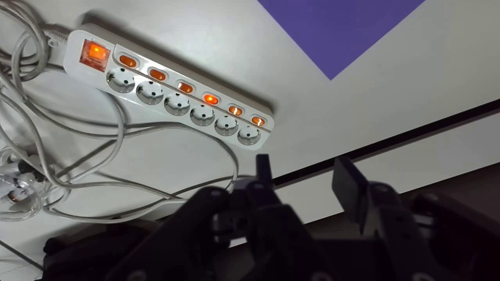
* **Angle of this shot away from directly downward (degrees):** 35
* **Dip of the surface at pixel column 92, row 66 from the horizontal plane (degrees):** 6
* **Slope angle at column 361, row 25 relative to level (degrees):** 1
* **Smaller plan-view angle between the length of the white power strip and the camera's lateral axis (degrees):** 29
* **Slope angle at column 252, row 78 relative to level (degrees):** 0
